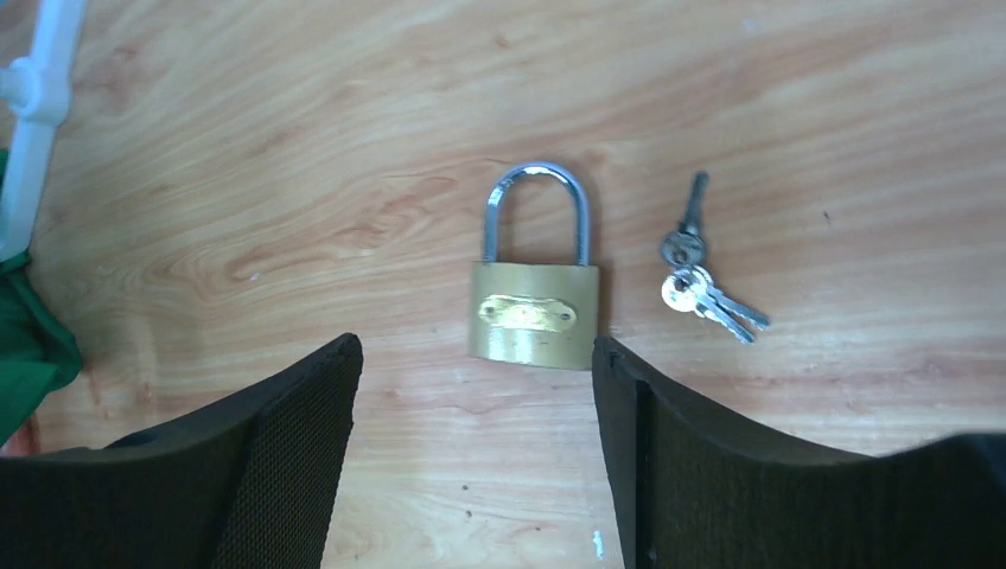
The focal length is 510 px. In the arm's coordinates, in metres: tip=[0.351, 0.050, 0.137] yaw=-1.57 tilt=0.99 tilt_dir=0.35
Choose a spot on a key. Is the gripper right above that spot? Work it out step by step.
Key: pixel (682, 248)
Going straight down, the gripper lands at: (594, 329)
Offset right in the picture ≈ 0.042 m
Offset up in the picture ≈ 0.038 m
Picture right, in the arm's axes = (cos(yaw), sin(yaw)) = (cos(-1.57), sin(-1.57)) = (0.001, -1.000)
Picture up, in the arm's axes = (-sin(yaw), cos(yaw)) = (1.000, 0.001)
Move = offset right · picture right + offset up · picture up = 0.042 · (0.001, -1.000) + 0.038 · (1.000, 0.001) = (0.038, -0.042) m
New position = tip + move = (0.351, 0.050) + (0.038, -0.042) = (0.389, 0.008) m
Distance to move = √(0.038² + (-0.042)²) = 0.057 m
Lined up (within 0.02 m)? 0.057 ≥ 0.02, so no
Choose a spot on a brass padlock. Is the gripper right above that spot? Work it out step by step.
Brass padlock: pixel (533, 320)
Going straight down, the gripper lands at: (594, 329)
Offset right in the picture ≈ -0.025 m
Offset up in the picture ≈ 0.005 m
Picture right, in the arm's axes = (cos(yaw), sin(yaw)) = (cos(-1.57), sin(-1.57)) = (0.001, -1.000)
Picture up, in the arm's axes = (-sin(yaw), cos(yaw)) = (1.000, 0.001)
Move = offset right · picture right + offset up · picture up = -0.025 · (0.001, -1.000) + 0.005 · (1.000, 0.001) = (0.005, 0.025) m
New position = tip + move = (0.351, 0.050) + (0.005, 0.025) = (0.356, 0.075) m
Distance to move = √(0.005² + 0.025²) = 0.025 m
Lined up (within 0.02 m)? 0.025 ≥ 0.02, so no
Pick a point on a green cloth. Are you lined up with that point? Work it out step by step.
Green cloth: pixel (50, 370)
Going straight down, the gripper lands at: (594, 329)
Offset right in the picture ≈ -0.395 m
Offset up in the picture ≈ -0.038 m
Picture right, in the arm's axes = (cos(yaw), sin(yaw)) = (cos(-1.57), sin(-1.57)) = (0.001, -1.000)
Picture up, in the arm's axes = (-sin(yaw), cos(yaw)) = (1.000, 0.001)
Move = offset right · picture right + offset up · picture up = -0.395 · (0.001, -1.000) + (-0.038) · (1.000, 0.001) = (-0.038, 0.395) m
New position = tip + move = (0.351, 0.050) + (-0.038, 0.395) = (0.313, 0.445) m
Distance to move = √((-0.038)² + 0.395²) = 0.397 m
Lined up (within 0.02 m)? 0.397 ≥ 0.02, so no
